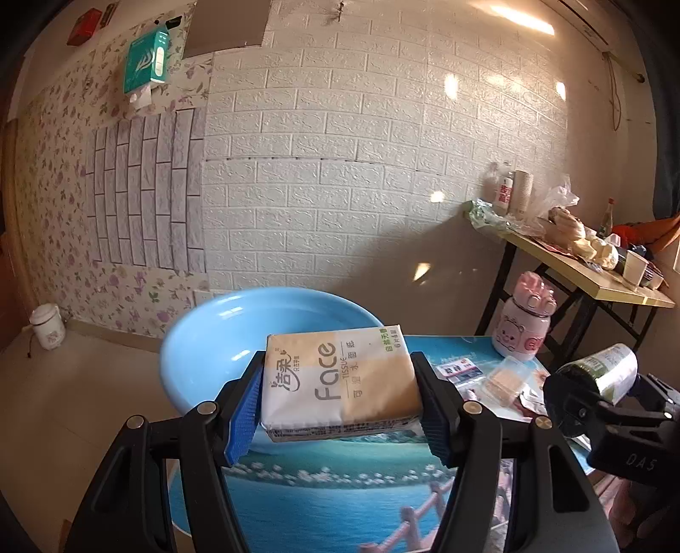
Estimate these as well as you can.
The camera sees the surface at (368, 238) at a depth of 33 in.
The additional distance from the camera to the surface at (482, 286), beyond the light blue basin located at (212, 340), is 25 in.
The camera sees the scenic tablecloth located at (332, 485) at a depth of 8 in.
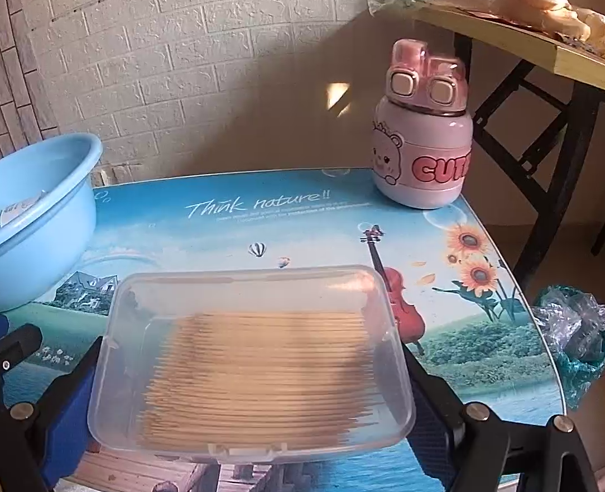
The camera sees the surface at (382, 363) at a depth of 4 in.
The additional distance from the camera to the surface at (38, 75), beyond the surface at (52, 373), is 18 in.
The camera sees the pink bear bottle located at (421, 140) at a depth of 11 in.
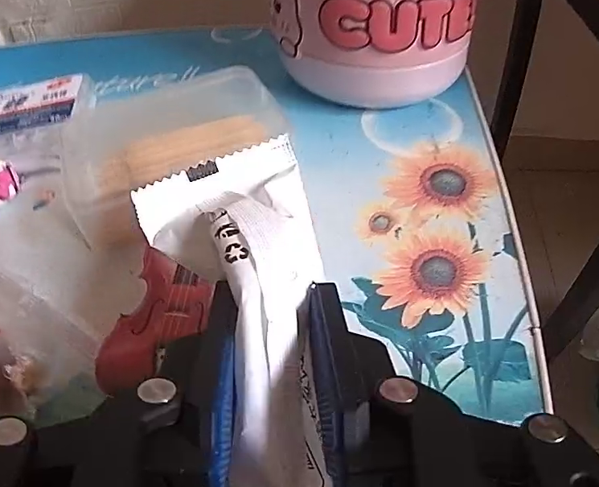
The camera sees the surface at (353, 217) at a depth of 8 in.
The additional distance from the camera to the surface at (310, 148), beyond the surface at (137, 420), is 6 in.
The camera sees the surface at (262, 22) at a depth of 30 in.
